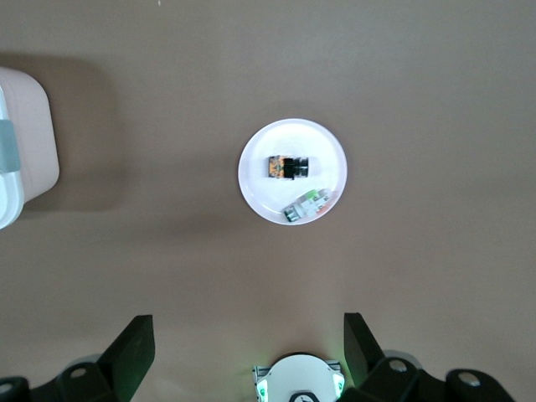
What lateral offset separates the white plate near x=291, y=137 from the gripper's fingertips? A rough figure will do. Say it as you would aloud. Right by five centimetres.
how far forward along the gripper's axis is the white plate near x=291, y=137 relative to the finger tips
A rough figure will do. Say it as you would aloud. Forty centimetres.
